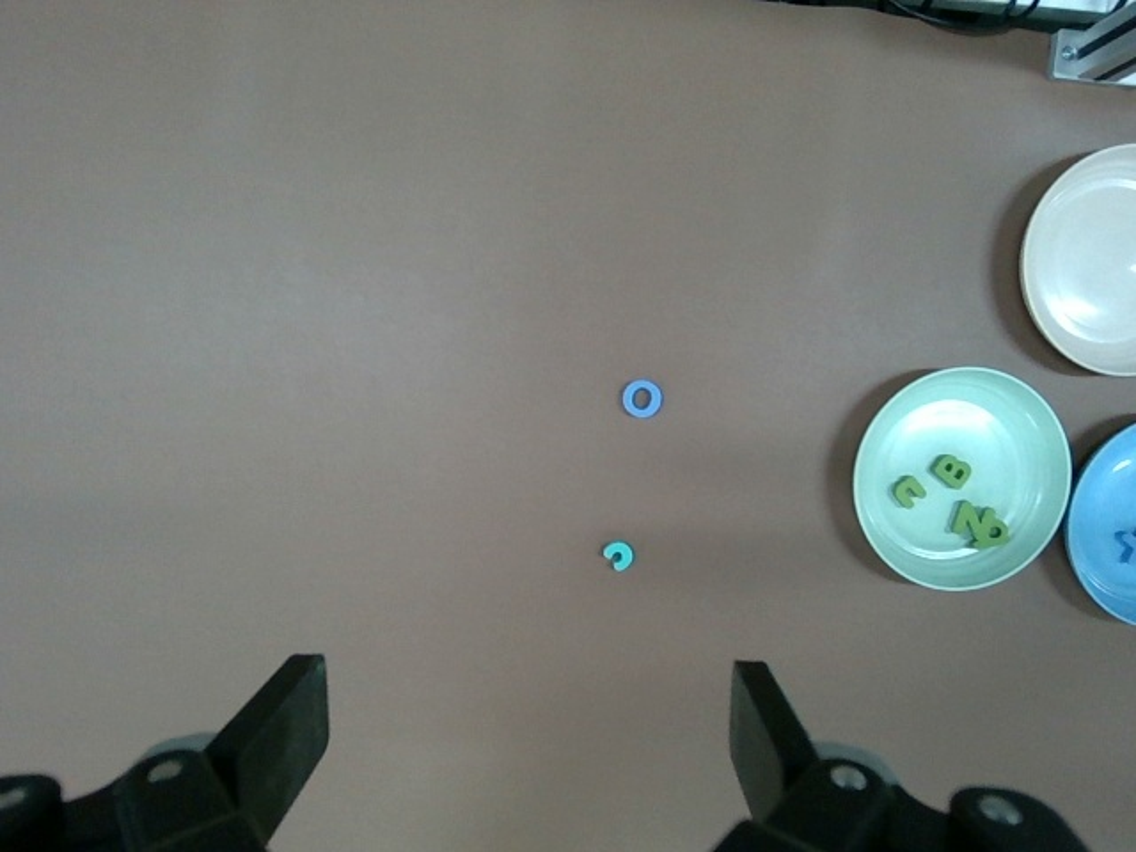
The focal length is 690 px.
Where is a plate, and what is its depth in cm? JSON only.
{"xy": [968, 435], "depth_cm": 61.9}
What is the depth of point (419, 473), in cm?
59.8
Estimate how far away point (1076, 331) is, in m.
0.616
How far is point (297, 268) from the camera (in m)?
0.578
